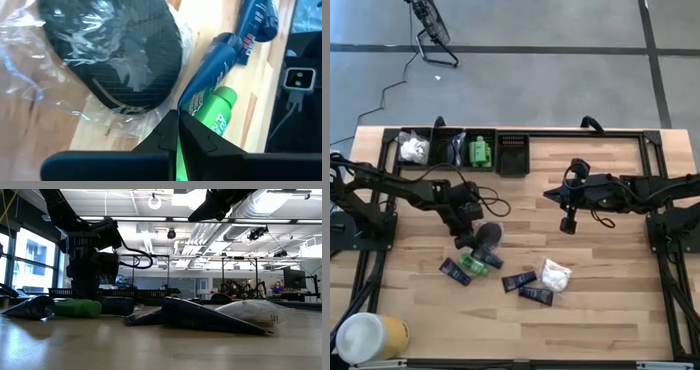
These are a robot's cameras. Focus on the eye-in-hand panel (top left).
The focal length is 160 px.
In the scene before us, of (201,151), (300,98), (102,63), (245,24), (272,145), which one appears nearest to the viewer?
(201,151)

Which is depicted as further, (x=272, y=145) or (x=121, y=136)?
(x=272, y=145)

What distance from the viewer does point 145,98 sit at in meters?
0.104

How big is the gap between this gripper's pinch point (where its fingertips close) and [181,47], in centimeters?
5.4

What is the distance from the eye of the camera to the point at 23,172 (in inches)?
2.90

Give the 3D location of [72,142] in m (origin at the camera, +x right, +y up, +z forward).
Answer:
(-0.048, -0.027, 0.086)

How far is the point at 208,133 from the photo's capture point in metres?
0.072

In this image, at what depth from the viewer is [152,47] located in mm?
105

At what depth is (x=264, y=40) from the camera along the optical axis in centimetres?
21.7

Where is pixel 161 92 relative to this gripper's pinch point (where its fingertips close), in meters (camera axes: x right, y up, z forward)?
(-0.011, 0.019, 0.003)

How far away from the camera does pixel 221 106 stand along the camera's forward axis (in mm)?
144

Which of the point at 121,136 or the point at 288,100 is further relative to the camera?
the point at 288,100

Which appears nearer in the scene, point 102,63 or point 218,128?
point 102,63

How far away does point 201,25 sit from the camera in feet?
0.492

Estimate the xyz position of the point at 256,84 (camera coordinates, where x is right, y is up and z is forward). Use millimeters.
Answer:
(151, 12, 259)

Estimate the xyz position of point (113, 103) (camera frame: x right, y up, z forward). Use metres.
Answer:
(-0.026, -0.006, 0.089)

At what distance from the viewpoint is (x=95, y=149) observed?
0.312 ft

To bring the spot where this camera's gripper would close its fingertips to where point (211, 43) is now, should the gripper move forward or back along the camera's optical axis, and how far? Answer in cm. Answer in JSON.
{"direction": "forward", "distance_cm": 2.9}

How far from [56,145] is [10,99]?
0.029 meters

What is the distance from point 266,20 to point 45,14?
0.746 ft

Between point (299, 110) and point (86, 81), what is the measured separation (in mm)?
411

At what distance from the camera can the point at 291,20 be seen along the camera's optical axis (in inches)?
14.30

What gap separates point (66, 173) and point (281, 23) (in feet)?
1.331

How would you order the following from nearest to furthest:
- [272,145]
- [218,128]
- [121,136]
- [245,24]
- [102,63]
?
[102,63]
[121,136]
[218,128]
[245,24]
[272,145]

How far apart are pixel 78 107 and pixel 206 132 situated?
2.63 inches

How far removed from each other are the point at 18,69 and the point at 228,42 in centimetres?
13.5

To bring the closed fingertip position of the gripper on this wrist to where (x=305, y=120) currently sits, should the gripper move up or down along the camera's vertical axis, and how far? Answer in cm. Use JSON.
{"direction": "down", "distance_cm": 4.0}
